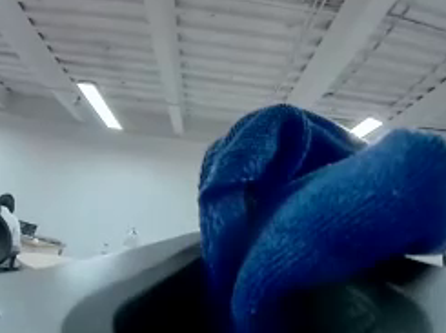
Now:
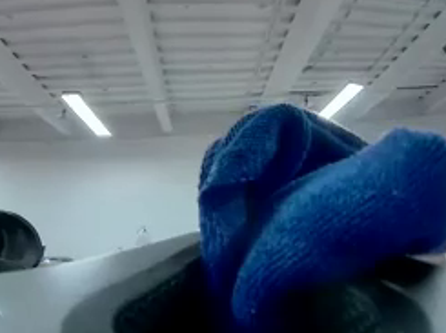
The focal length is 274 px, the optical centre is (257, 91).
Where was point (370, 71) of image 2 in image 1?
[393, 107]
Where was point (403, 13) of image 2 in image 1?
[435, 53]
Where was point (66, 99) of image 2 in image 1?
[81, 87]
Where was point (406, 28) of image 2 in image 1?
[437, 68]
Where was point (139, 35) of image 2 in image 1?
[161, 37]
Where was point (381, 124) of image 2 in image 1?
hidden
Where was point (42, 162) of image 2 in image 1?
[51, 143]
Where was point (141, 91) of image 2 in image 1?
[158, 91]
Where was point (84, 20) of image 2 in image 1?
[111, 14]
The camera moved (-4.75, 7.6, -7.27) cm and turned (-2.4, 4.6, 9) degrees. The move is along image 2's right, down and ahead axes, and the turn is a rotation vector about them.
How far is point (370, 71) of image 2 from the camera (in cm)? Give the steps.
Match in image 1: (393, 107)
Lens distortion: too large to triangulate
Estimated depth ≈ 392.1 cm
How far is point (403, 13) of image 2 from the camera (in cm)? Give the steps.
Match in image 1: (435, 53)
Lens distortion: too large to triangulate
Estimated depth ≈ 282.0 cm
